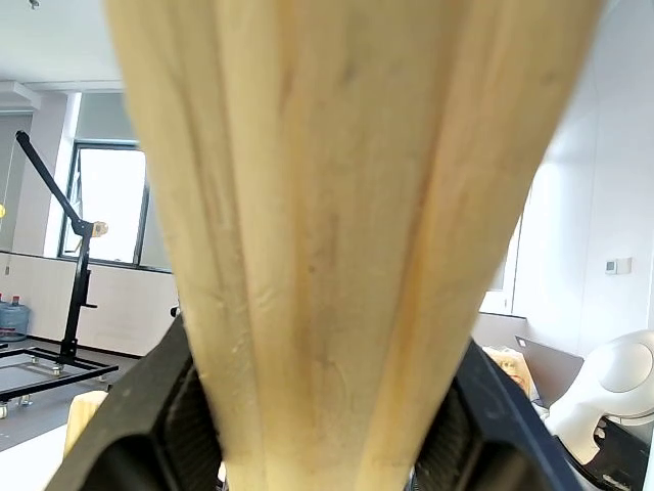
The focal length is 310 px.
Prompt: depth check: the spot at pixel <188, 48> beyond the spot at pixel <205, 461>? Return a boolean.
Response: false

